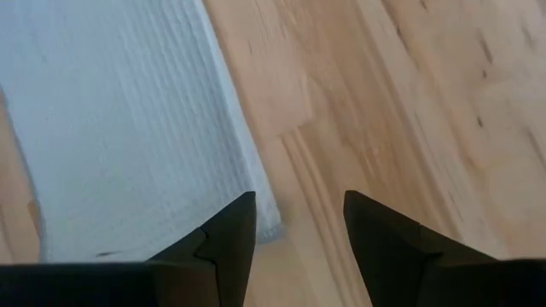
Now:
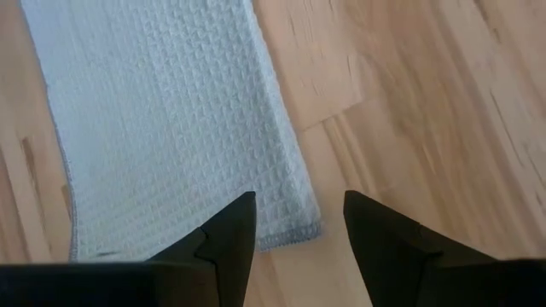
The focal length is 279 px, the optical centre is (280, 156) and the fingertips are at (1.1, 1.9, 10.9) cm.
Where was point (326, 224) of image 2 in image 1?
[287, 228]
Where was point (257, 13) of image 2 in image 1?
[217, 35]
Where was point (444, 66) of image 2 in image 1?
[378, 91]
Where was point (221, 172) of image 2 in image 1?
[190, 184]
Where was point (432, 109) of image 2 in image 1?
[370, 127]
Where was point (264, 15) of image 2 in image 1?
[225, 36]
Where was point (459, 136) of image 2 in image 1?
[393, 150]
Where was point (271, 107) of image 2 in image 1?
[233, 126]
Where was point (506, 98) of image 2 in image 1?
[426, 118]
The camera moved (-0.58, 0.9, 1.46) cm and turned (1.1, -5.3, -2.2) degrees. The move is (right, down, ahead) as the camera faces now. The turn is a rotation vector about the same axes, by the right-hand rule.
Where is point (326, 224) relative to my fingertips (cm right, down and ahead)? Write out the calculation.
In image 1: (287, 228)
Lens distortion: small
With the camera's turn undone = (287, 228) rotated by (-1.1, 5.3, 2.2) degrees = (310, 235)
Parallax in x = 310 - 326 = -16 px
Pixels from centre = 310 - 280 = 30 px
Depth = (focal length * move right - pixels from centre * move ahead) / parallax = (279 * (-0.58) - 30 * 1.46) / (-16) = (-161.82 - 43.8) / (-16) = -205.62 / (-16) = 12.9 cm
Right of the camera = (x - centre x) * depth / focal length = (326 - 280) * 12.9 / 279 = 2.1 cm
Down from the camera = (y - centre y) * depth / focal length = (224 - 156) * 12.9 / 279 = 3.1 cm
Offset = (right, down, depth) - fingertips = (2.1, 3.1, 12.9) - (1.1, 1.9, 10.9) = (1.0, 1.2, 2.0) cm
Between the fingers? no
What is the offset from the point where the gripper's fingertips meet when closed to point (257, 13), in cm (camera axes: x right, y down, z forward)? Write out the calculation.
In image 1: (217, 35)
Lens distortion: small
With the camera's turn undone = (217, 35) rotated by (-1.1, 5.3, 2.2) degrees = (248, 41)
Parallax in y = 41 - 13 = 28 px
Pixels from centre = 41 - 156 = -115 px
Depth = (focal length * move down - pixels from centre * move ahead) / parallax = (279 * 0.9 - (-115) * 1.46) / 28 = (251.1 - (-167.9)) / 28 = 419 / 28 = 15.0 cm
Right of the camera = (x - centre x) * depth / focal length = (257 - 280) * 15.0 / 279 = -1.2 cm
Down from the camera = (y - centre y) * depth / focal length = (13 - 156) * 15.0 / 279 = -7.7 cm
Offset = (right, down, depth) - fingertips = (-1.2, -7.7, 15.0) - (1.1, 1.9, 10.9) = (-2.3, -9.6, 4.1) cm
Between the fingers? no
